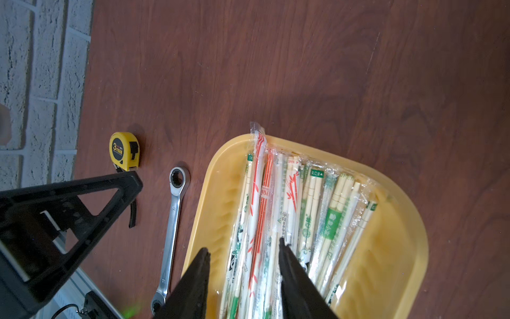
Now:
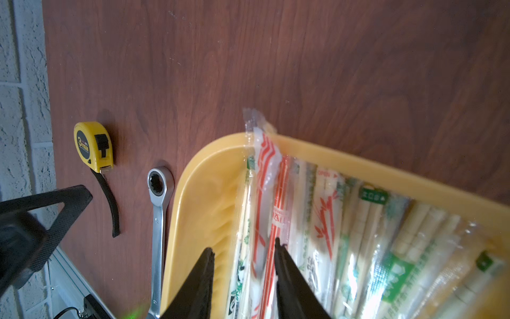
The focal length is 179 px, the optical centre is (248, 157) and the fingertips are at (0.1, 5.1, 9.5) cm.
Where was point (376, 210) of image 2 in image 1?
[318, 181]
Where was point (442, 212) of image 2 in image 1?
[352, 181]
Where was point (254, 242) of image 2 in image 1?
[250, 211]
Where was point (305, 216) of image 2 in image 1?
[281, 188]
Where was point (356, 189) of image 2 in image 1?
[309, 171]
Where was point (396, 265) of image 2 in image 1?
[331, 214]
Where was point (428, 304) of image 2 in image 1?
[348, 236]
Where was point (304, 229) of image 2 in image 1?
[281, 196]
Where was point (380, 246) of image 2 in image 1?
[323, 204]
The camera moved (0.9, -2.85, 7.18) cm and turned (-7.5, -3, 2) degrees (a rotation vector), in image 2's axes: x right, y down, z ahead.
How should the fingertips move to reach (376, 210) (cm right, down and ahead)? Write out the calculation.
Match in image 1: (318, 181)
Lens distortion: small
Corrected for the turn = (318, 181) rotated by (7.5, 3, -2) degrees = (329, 155)
Disparity in y = 155 − 210 = -55 px
Pixels from centre = 155 − 157 = -2 px
Depth = (focal length × move down − pixels from centre × move ahead) / disparity = (179 × (-2.85) − (-2) × 7.18) / (-55) = (-510.15 − (-14.36)) / (-55) = -495.79 / (-55) = 9.0 cm
Right of the camera ≈ 6.5 cm
Down from the camera ≈ 2.5 cm
From the fingertips = (right, down, depth) − fingertips = (6.5, 2.5, 9.0) − (0.1, 5.1, 9.5) = (6.4, -2.6, -0.5) cm
Between the fingers? no
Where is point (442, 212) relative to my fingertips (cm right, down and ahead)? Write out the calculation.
Match in image 1: (352, 181)
Lens distortion: small
Corrected for the turn = (352, 181) rotated by (7.5, 3, -2) degrees = (364, 154)
Disparity in x = 364 − 442 = -78 px
Pixels from centre = 364 − 248 = 116 px
Depth = (focal length × move right − pixels from centre × move ahead) / disparity = (179 × 0.9 − 116 × 7.18) / (-78) = (161.1 − 832.88) / (-78) = -671.78 / (-78) = 8.6 cm
Right of the camera ≈ 9.4 cm
Down from the camera ≈ 2.5 cm
From the fingertips = (right, down, depth) − fingertips = (9.4, 2.5, 8.6) − (0.1, 5.1, 9.5) = (9.3, -2.6, -0.9) cm
Between the fingers? no
